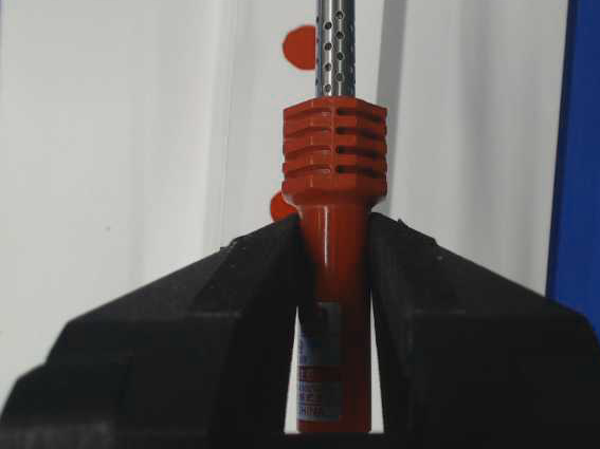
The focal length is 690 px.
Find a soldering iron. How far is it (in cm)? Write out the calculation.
Position in the image: (333, 207)
Endpoints: (281, 184), (385, 191)
Size in pixels = √((385 − 281)² + (191 − 184)²) = 104 px
Real size ≈ 2.3 cm
Depth = focal length × real size / size in pixels = 690 × 2.3 / 104 = 15.3 cm
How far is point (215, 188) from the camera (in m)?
0.273
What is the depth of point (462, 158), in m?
0.291
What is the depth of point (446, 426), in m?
0.068
